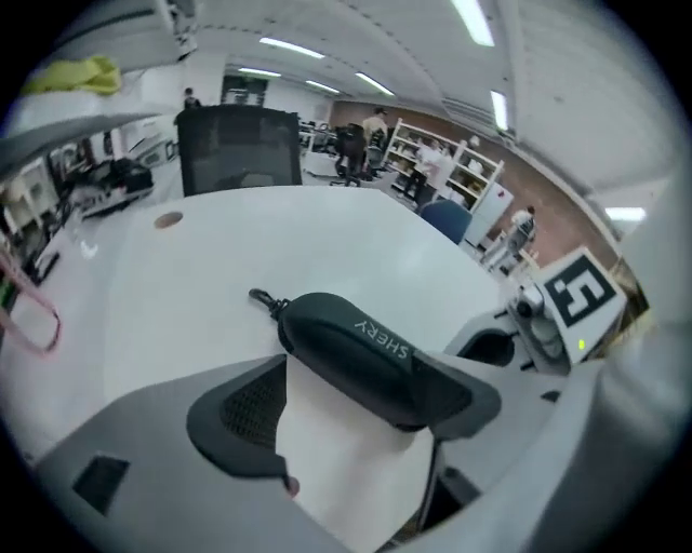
[request] Which is the more faraway one, pixel 394,232 or the point at 347,339?
[reply] Pixel 394,232
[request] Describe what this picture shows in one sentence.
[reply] A gripper holds a dark zippered case with a clip over a white table, with chairs, shelves and several people in a workshop-like room behind it.
[request] Could you tell me how far apart the black office chair at 237,151 and the point at 347,339 really are? (Unit: cm)
[reply] 74.0 cm
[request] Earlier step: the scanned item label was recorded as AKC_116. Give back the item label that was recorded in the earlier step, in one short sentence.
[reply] The recorded item label was AKC_116.
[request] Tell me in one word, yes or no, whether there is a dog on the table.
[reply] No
[request] Which object has the greater depth, the black office chair at 237,151 or pixel 407,203?
[reply] Pixel 407,203
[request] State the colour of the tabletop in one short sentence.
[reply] The tabletop is white.
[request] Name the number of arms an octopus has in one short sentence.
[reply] An octopus has eight arms.
